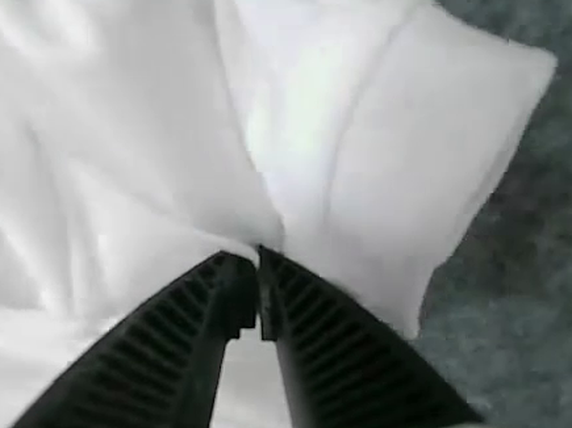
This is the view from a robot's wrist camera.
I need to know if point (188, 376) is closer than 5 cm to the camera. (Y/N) N.
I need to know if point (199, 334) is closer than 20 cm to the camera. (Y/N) Y.
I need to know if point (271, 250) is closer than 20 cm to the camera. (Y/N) Y.
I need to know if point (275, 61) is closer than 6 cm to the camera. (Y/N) N.
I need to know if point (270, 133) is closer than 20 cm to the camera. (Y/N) Y.
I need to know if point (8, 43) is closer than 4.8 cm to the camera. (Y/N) N.
